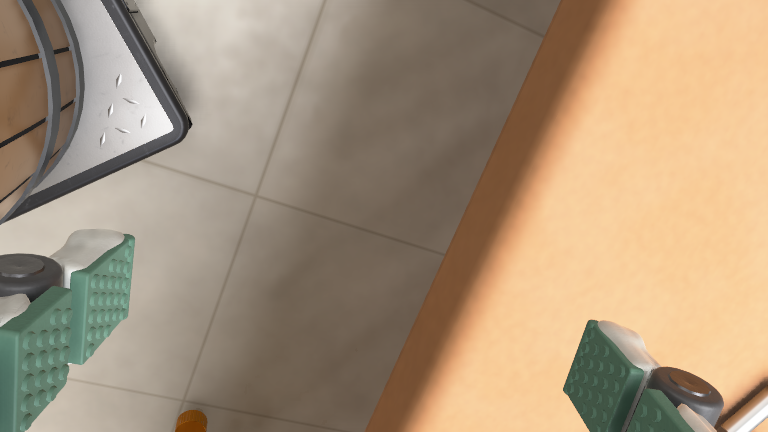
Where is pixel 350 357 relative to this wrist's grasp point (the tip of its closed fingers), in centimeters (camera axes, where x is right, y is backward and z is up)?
(-5.9, -94.9, -24.7)

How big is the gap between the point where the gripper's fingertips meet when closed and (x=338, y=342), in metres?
0.960

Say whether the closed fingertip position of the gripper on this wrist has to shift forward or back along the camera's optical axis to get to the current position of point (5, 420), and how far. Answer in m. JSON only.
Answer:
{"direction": "back", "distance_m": 0.050}

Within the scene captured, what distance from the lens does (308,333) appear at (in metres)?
1.060

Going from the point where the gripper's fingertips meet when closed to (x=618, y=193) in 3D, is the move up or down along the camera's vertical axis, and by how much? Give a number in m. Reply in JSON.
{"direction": "up", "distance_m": 0.035}

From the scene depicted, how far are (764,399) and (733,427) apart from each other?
2.0cm

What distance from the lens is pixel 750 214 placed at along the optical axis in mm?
241

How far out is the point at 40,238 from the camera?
90.3 cm

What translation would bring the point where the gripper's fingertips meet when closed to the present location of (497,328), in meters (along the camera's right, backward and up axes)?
(0.052, -0.087, -0.020)

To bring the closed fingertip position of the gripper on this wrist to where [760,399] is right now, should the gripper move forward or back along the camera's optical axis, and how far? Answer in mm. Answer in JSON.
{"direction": "forward", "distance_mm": 125}

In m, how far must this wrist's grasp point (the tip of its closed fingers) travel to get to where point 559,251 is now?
0.111

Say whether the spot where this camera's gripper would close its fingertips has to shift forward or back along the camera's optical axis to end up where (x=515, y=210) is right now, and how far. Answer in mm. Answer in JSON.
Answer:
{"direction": "forward", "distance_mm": 76}

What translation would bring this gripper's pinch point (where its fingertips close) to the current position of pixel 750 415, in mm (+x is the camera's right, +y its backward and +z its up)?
(180, -124, -69)

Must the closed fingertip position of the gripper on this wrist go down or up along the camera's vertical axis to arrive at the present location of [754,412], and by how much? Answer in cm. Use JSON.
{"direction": "down", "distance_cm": 6.8}

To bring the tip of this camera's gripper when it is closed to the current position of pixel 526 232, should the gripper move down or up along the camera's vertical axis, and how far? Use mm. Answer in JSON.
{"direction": "up", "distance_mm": 20}

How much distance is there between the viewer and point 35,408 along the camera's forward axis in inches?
4.09

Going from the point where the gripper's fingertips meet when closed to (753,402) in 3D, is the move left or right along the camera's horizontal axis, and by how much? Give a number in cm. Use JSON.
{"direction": "right", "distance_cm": 18.3}

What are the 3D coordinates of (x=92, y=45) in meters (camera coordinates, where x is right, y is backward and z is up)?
(-0.351, -0.685, 0.205)
